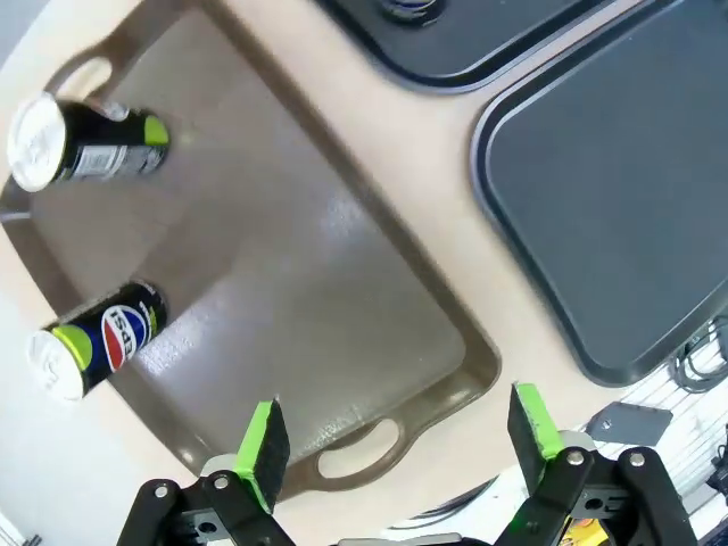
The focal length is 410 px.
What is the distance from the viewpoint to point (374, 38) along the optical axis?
24.5 centimetres

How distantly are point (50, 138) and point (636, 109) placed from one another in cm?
37.7

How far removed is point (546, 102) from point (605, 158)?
61 mm

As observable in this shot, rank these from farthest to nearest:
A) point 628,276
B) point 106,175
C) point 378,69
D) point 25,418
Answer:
1. point 25,418
2. point 628,276
3. point 378,69
4. point 106,175

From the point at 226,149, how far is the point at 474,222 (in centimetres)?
18.1

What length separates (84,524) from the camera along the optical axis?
43.0cm

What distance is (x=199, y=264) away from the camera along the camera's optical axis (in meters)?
0.294

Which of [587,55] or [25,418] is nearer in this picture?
[587,55]

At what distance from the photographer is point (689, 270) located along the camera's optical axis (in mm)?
275

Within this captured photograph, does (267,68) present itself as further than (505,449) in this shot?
No

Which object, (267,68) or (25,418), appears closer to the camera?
(267,68)

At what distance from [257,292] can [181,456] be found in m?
0.176

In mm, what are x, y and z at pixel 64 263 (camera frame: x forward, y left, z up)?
(302, 269, 14)

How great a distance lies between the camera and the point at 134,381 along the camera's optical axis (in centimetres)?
32.2

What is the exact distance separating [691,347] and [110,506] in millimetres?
793

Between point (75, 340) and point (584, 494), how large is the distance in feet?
0.837

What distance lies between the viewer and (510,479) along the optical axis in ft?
1.612

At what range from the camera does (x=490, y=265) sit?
0.286 metres

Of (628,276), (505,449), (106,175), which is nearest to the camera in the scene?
(106,175)

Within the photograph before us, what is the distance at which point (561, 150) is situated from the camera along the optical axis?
0.257 meters

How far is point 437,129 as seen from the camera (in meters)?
0.262

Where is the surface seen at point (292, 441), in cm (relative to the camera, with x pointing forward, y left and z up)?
(33.5, 6.1, -14.1)

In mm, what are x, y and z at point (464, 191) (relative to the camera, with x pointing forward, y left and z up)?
(273, -69, 60)
